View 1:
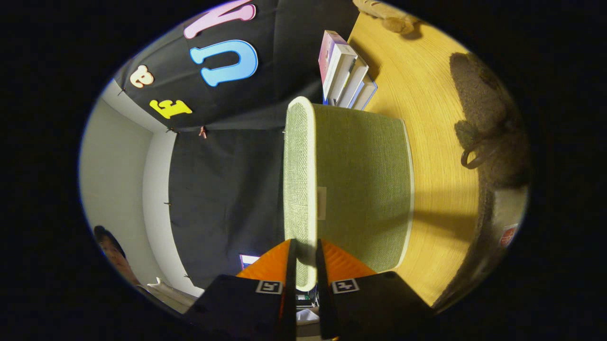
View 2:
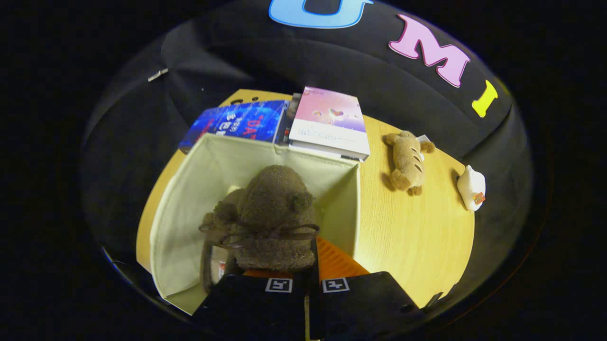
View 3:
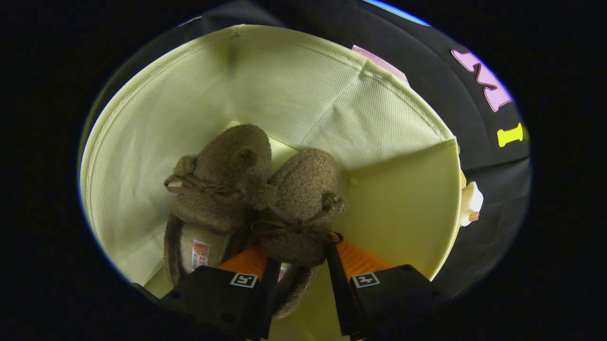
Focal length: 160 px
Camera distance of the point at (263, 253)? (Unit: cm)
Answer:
9.9 centimetres
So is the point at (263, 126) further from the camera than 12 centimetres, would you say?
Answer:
Yep
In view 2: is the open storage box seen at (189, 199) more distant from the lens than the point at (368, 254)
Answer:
Nope
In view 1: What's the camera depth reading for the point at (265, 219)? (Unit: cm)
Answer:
99.1 centimetres
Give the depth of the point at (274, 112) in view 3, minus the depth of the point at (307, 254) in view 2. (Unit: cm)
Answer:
4.3 centimetres
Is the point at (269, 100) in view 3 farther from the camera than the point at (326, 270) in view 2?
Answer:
Yep
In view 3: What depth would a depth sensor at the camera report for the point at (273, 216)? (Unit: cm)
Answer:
11.3 centimetres
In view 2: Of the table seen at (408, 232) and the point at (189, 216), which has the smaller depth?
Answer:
The point at (189, 216)
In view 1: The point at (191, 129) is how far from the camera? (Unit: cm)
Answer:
108.7 centimetres
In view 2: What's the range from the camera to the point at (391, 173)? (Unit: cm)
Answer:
34.9 centimetres
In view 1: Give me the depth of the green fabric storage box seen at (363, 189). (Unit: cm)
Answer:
17.0 centimetres
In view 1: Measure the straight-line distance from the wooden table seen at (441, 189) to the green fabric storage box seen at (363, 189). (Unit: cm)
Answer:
10.1 centimetres
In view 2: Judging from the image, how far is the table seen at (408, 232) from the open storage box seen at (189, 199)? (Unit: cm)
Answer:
44.3 centimetres
